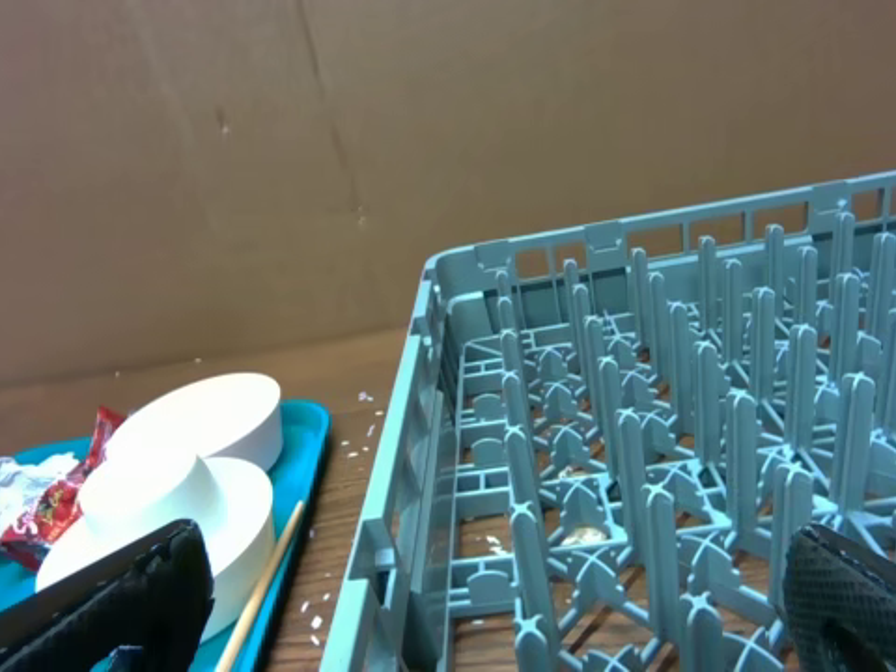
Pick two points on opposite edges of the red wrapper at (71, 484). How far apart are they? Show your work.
True size ≈ 12.3 cm
Endpoints: (15, 559), (123, 417)
Apparent size = √((123 − 15)² + (559 − 417)²) = 178 px
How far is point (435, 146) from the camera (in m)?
0.56
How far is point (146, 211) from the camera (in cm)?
59.3
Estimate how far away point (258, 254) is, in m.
0.61
